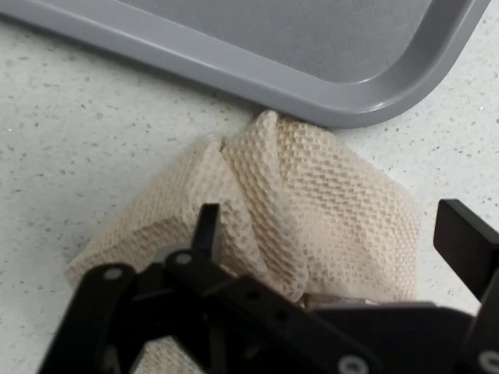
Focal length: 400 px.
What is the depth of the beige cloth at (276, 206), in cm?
23.2
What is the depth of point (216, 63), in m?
0.192
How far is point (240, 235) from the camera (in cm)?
17.9
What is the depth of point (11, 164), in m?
0.217
